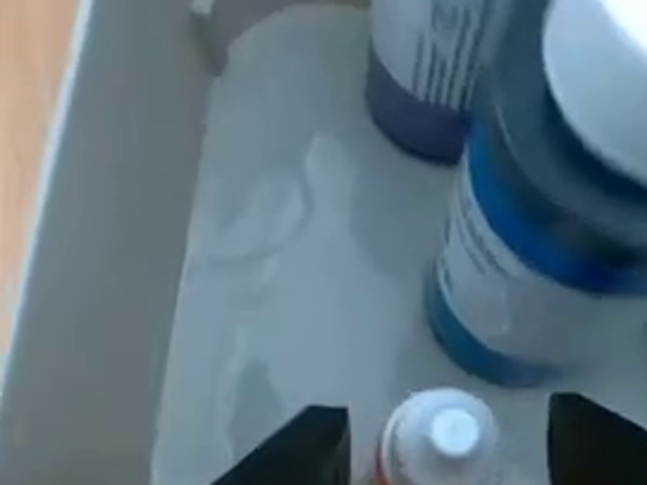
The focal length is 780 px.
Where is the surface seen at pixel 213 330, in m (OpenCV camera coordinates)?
(-0.020, 0.017, 0.146)

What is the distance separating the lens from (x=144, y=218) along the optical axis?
131 millimetres

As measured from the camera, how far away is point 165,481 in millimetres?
136

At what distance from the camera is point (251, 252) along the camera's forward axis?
0.152m

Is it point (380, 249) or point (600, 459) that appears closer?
point (600, 459)

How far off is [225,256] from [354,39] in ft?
0.181

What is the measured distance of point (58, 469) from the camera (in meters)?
0.108

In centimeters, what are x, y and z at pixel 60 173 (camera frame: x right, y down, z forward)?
(-3.4, -0.9, 10.3)

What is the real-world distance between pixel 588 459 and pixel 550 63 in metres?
0.046

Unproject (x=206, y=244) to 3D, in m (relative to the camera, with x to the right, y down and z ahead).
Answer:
(-0.022, 0.001, 0.153)

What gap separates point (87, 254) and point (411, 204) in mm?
67

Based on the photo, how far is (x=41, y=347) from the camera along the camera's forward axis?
0.337ft

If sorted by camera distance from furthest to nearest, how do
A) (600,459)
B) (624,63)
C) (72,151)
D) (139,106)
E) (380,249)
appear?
1. (380,249)
2. (139,106)
3. (72,151)
4. (600,459)
5. (624,63)

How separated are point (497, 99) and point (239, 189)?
0.084 meters

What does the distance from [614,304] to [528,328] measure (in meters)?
0.018

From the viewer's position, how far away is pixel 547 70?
0.070 metres

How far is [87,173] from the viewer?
0.110 m

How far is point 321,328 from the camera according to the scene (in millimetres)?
146

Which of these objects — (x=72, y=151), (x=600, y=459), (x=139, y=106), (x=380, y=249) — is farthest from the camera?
(x=380, y=249)

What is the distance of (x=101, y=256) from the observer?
0.117 m

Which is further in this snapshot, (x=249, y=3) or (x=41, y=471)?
(x=249, y=3)

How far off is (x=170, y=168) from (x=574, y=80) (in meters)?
0.090

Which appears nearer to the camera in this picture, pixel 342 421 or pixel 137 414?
pixel 342 421
